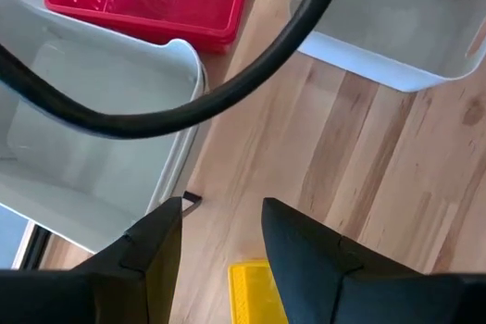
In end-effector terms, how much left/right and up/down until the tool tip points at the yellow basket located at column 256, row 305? The lateral and vertical move bringing the gripper in line with the yellow basket is 0.064 metres to the right and 0.260 metres down.
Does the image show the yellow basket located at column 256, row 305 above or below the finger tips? The yellow basket located at column 256, row 305 appears below the finger tips in the image.
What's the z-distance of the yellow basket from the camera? The camera is separated from the yellow basket by 0.395 metres.
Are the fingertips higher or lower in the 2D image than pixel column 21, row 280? The fingertips are higher in the 2D image.
